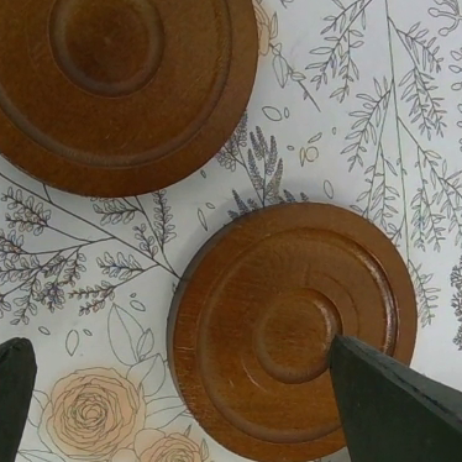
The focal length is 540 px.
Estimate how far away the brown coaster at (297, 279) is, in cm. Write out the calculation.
True size ≈ 10.8 cm
Edge pixels: (208, 432), (368, 222)
Size in pixels = sqrt((368 - 208)^2 + (432 - 222)^2) = 264 px
Depth = focal length * true size / size in pixels = 540 * 10.8 / 264 = 22.1 cm
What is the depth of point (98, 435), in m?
0.213
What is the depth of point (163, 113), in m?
0.193
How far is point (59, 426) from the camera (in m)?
0.208
